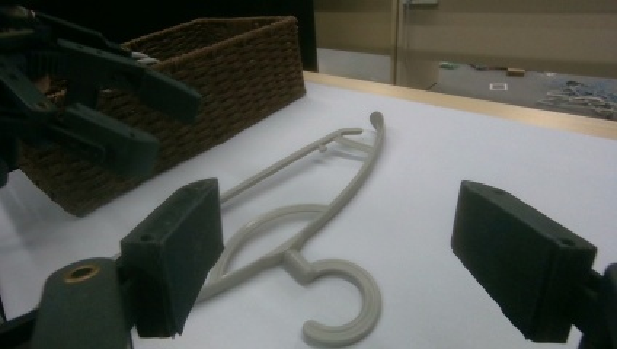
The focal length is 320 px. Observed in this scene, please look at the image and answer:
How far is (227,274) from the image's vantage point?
23.9 centimetres

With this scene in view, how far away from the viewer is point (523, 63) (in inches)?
51.27

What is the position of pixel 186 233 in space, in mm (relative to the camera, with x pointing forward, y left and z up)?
(74, 28, -14)

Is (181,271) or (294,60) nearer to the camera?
(181,271)

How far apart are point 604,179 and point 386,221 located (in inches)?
8.09

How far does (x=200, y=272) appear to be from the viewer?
0.267ft

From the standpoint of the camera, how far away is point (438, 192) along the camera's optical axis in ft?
0.98

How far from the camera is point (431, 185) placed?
30.6cm

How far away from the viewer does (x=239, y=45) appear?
0.41 m

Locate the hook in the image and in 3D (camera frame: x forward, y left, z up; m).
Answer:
(371,300), at (0.212, -0.043, -0.085)

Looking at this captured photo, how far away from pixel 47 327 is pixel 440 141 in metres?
0.38

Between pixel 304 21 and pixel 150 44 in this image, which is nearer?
pixel 150 44

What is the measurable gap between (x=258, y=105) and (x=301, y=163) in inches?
5.81

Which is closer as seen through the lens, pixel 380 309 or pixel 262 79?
pixel 380 309

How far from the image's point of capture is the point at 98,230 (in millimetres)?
308

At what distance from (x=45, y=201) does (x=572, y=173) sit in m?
0.56

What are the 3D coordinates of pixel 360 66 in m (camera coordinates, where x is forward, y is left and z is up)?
(2.065, -0.341, 0.707)

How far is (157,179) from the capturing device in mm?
373
